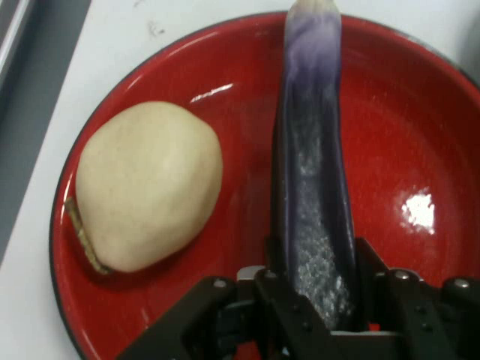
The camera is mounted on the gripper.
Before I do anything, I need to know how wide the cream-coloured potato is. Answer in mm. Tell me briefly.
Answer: Roughly 84 millimeters.
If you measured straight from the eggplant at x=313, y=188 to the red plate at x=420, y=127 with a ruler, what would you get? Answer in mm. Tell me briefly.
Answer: 111 millimeters
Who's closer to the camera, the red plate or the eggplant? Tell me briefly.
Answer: Going with the eggplant.
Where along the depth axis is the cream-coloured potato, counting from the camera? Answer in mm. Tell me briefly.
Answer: I'd say 211 millimeters.
